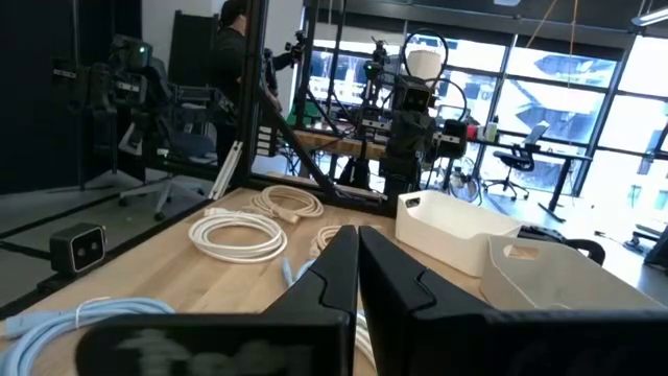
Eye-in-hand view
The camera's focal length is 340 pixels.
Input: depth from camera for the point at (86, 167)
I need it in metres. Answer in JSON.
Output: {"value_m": 2.748}
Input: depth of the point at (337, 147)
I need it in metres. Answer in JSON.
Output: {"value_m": 1.839}
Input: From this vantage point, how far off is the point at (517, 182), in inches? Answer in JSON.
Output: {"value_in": 164.8}
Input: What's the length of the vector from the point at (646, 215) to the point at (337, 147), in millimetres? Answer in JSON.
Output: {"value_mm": 4181}
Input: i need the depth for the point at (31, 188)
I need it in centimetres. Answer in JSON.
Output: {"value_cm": 239.2}
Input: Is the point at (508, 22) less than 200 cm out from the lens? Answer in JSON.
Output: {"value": false}
